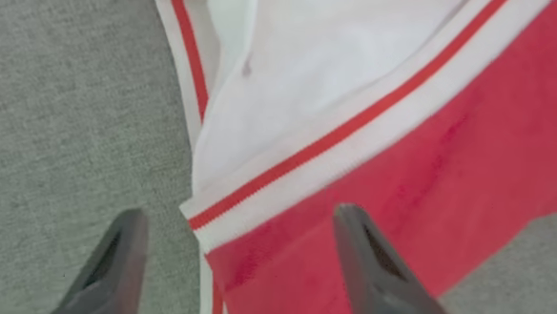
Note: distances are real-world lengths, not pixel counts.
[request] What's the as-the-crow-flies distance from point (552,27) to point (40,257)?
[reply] 6.7 inches.
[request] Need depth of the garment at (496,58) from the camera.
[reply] 5.7 inches.
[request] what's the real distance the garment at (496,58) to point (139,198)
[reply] 4.6 inches.
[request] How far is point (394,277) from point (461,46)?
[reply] 3.4 inches.
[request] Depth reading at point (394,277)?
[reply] 3.2 inches.
